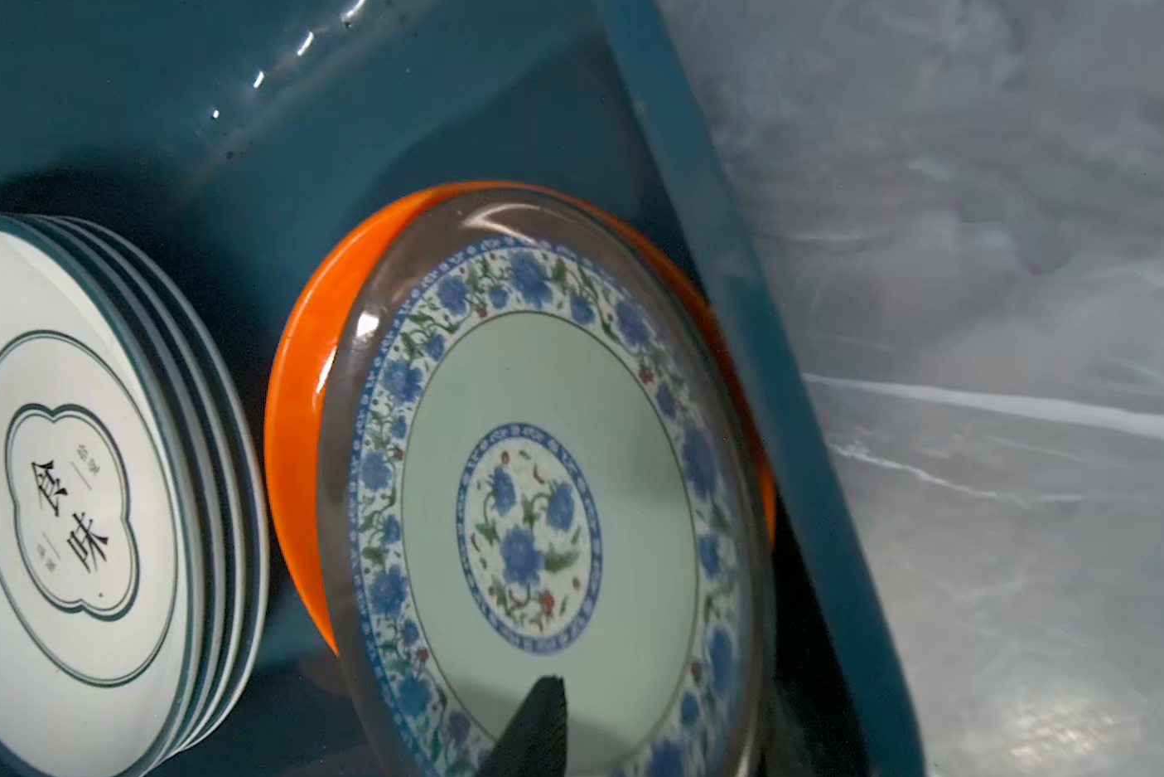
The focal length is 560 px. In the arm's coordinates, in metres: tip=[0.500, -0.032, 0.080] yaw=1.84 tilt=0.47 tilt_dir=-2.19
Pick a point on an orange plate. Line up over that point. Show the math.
Orange plate: pixel (301, 422)
Going straight down, the gripper lands at: (685, 651)
Offset right in the picture: about -0.121 m
Offset up in the picture: about 0.034 m
Picture right, in the arm's axes = (cos(yaw), sin(yaw)) = (cos(1.84), sin(1.84)) = (-0.266, 0.964)
Picture up, in the arm's axes = (-sin(yaw), cos(yaw)) = (-0.964, -0.266)
Move = offset right * picture right + offset up * picture up = -0.121 * (-0.266, 0.964) + 0.034 * (-0.964, -0.266) = (-0.001, -0.126) m
Goal = tip + move = (0.500, -0.032) + (-0.001, -0.126) = (0.499, -0.158) m
Length of the move = sqrt((-0.001)^2 + (-0.126)^2) = 0.126 m
Already lined up (within 0.02 m)? 0.126 >= 0.02, so no
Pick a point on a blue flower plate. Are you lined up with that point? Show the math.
Blue flower plate: pixel (543, 509)
Going straight down, the gripper lands at: (685, 651)
Offset right in the picture: about -0.041 m
Offset up in the picture: about 0.017 m
Picture right, in the arm's axes = (cos(yaw), sin(yaw)) = (cos(1.84), sin(1.84)) = (-0.266, 0.964)
Picture up, in the arm's axes = (-sin(yaw), cos(yaw)) = (-0.964, -0.266)
Move = offset right * picture right + offset up * picture up = -0.041 * (-0.266, 0.964) + 0.017 * (-0.964, -0.266) = (-0.005, -0.044) m
Goal = tip + move = (0.500, -0.032) + (-0.005, -0.044) = (0.495, -0.076) m
Length of the move = sqrt((-0.005)^2 + (-0.044)^2) = 0.044 m
Lined up (within 0.02 m)? 0.044 >= 0.02, so no
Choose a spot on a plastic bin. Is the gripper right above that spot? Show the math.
Plastic bin: pixel (655, 122)
Going straight down, the gripper lands at: (685, 651)
Offset right in the picture: about 0.003 m
Offset up in the picture: about 0.085 m
Picture right, in the arm's axes = (cos(yaw), sin(yaw)) = (cos(1.84), sin(1.84)) = (-0.266, 0.964)
Picture up, in the arm's axes = (-sin(yaw), cos(yaw)) = (-0.964, -0.266)
Move = offset right * picture right + offset up * picture up = 0.003 * (-0.266, 0.964) + 0.085 * (-0.964, -0.266) = (-0.083, -0.020) m
Goal = tip + move = (0.500, -0.032) + (-0.083, -0.020) = (0.417, -0.052) m
Length of the move = sqrt((-0.083)^2 + (-0.020)^2) = 0.085 m
Lined up (within 0.02 m)? 0.085 >= 0.02, so no
